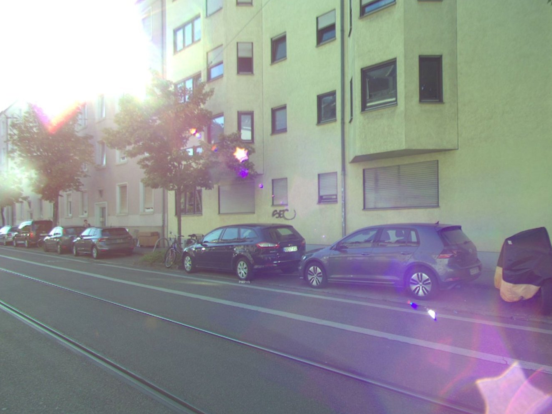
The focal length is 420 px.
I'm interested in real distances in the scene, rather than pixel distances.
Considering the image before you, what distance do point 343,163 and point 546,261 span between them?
8097mm

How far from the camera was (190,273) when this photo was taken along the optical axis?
519 inches

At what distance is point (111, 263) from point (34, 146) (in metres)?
13.0

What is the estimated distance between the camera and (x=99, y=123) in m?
29.3

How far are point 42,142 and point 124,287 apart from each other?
20.1 m

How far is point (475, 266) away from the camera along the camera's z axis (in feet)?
25.5

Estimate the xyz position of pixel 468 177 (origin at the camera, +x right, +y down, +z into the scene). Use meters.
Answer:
(5.08, -0.75, 10.70)

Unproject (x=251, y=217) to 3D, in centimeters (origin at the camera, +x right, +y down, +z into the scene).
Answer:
(-96, 42, 1719)

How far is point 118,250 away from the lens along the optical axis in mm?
19767

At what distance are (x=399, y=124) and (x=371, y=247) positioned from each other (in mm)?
4160

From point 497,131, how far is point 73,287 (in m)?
11.1

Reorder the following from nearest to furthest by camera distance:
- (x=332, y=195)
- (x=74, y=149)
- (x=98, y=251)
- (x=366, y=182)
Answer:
(x=366, y=182) → (x=332, y=195) → (x=98, y=251) → (x=74, y=149)

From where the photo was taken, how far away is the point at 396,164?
12295 mm

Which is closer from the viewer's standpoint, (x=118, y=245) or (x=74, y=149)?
(x=118, y=245)

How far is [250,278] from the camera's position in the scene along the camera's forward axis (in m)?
11.0

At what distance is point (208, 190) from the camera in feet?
54.7

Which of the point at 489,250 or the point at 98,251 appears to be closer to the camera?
the point at 489,250

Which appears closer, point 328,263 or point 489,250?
point 328,263

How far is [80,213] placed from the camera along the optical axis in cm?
3194

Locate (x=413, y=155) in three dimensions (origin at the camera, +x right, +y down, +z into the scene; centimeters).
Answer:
(400, -144, 1189)

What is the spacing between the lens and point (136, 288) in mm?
10116

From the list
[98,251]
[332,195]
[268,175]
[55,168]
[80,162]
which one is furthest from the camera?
[80,162]

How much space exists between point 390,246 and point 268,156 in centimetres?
904
